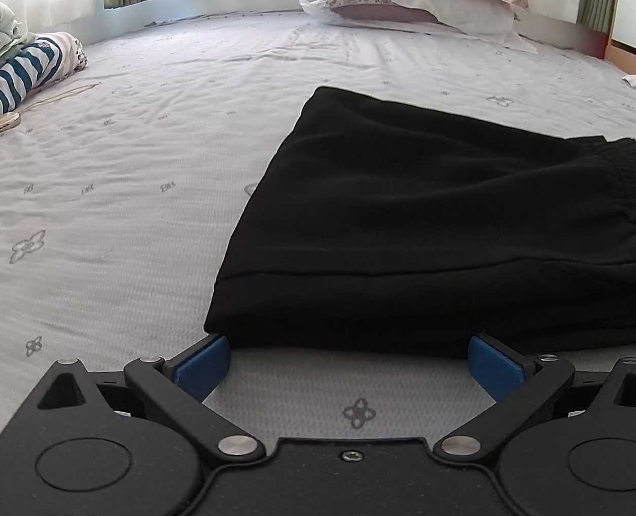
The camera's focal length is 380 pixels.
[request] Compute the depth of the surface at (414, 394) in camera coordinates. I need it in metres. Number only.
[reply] 0.150
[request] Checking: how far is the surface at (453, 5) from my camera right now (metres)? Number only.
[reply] 1.008
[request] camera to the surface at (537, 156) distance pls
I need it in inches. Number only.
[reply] 10.6
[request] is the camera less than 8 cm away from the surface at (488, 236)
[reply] no
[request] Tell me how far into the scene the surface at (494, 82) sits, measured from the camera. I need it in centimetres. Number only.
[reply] 57.1
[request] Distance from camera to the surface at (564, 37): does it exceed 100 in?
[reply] no
